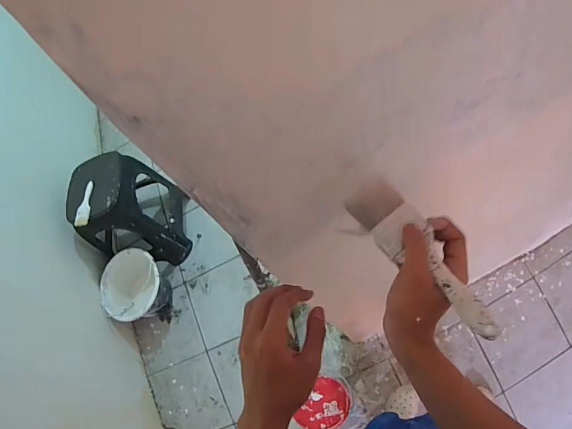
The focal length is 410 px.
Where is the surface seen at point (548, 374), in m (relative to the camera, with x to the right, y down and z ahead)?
(0.917, 0.563, 1.127)

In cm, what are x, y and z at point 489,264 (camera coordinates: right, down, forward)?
(71.4, 17.7, 129.6)

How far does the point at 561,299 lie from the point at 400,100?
133.2 centimetres

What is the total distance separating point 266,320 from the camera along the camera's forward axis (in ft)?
1.206

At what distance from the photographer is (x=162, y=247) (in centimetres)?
159.6

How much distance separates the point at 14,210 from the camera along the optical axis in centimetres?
125.2

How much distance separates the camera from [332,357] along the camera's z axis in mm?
1354

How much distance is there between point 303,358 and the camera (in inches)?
14.10

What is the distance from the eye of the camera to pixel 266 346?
345 mm

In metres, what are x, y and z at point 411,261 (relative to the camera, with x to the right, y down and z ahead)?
(0.113, 0.042, 0.352)

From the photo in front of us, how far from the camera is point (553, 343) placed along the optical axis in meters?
1.163

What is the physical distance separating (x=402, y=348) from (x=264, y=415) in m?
0.143

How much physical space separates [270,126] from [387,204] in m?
0.152

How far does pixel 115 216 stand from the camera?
137.2 cm

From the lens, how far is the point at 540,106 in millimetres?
436

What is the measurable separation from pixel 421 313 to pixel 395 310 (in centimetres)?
2.4
